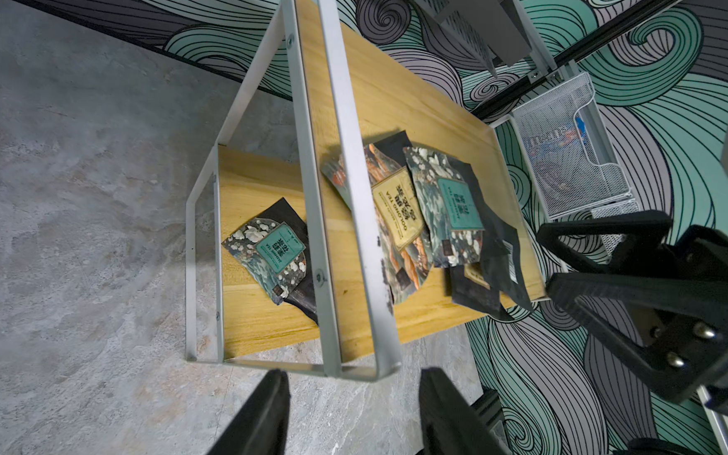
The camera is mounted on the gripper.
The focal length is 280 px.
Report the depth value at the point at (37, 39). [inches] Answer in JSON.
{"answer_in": 13.2}
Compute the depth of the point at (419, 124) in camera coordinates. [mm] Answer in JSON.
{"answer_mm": 229}
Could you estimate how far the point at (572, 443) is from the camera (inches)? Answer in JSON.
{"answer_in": 27.2}
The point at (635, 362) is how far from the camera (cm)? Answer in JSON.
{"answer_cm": 16.9}
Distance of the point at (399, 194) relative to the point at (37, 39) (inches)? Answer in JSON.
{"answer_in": 20.0}
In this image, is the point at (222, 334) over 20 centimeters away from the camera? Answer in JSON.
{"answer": true}
